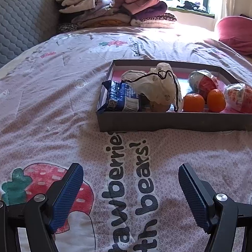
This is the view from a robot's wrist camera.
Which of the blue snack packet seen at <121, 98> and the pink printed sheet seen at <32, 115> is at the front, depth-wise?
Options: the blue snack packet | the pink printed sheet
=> the blue snack packet
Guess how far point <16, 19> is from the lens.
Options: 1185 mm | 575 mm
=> 575 mm
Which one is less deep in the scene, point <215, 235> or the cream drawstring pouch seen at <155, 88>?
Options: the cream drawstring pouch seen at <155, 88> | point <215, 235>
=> point <215, 235>
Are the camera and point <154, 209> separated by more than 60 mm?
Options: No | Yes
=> Yes
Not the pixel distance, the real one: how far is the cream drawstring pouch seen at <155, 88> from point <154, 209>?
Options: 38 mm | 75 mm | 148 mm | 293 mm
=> 148 mm
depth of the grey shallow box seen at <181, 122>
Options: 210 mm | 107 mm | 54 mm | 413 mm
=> 210 mm
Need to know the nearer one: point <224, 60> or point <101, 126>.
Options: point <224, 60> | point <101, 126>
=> point <101, 126>
